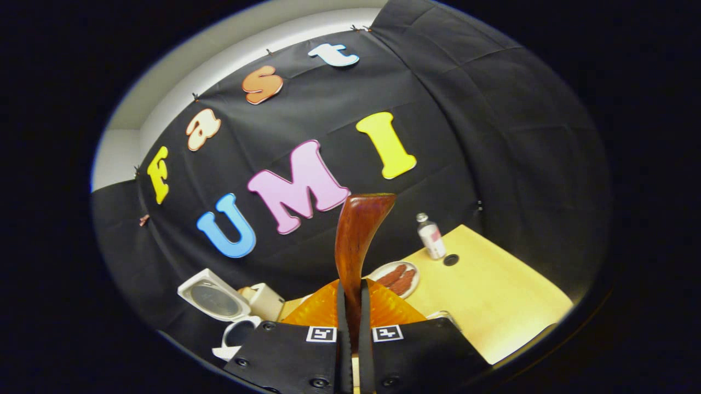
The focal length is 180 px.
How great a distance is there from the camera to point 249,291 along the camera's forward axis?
0.549 metres

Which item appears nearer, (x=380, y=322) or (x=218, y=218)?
(x=380, y=322)

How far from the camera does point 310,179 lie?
2.185ft

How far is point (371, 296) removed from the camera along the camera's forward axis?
104 millimetres

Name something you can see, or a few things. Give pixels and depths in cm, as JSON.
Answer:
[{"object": "brown wooden spoon", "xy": [358, 236], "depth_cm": 10.3}]

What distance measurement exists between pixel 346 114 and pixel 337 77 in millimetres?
256

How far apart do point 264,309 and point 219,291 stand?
0.281 metres

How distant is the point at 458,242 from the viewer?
0.502 metres

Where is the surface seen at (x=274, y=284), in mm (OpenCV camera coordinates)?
(-387, 476, 724)

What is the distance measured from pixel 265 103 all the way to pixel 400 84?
2.103 feet

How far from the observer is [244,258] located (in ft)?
2.248

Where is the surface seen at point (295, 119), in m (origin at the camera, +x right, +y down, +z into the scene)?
(-0.234, -0.382, 0.637)

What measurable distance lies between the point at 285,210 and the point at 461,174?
0.802 meters

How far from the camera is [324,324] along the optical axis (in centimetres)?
7.1

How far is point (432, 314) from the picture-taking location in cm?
30.4

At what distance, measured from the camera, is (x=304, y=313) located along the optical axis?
0.082 m

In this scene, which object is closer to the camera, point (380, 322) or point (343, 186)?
point (380, 322)

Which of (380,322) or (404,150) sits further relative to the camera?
(404,150)
